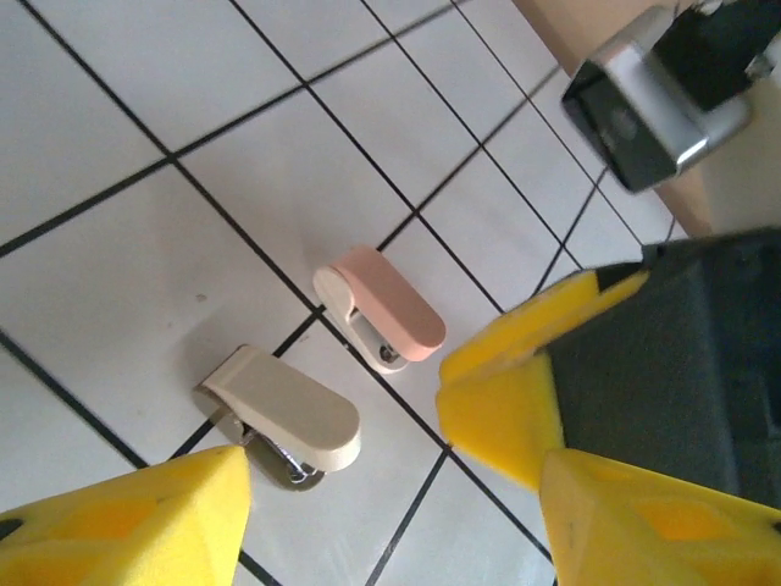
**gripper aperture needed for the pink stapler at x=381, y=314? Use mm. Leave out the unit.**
41

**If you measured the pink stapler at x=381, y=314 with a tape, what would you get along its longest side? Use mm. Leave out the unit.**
60

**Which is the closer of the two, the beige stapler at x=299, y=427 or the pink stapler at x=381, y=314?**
beige stapler

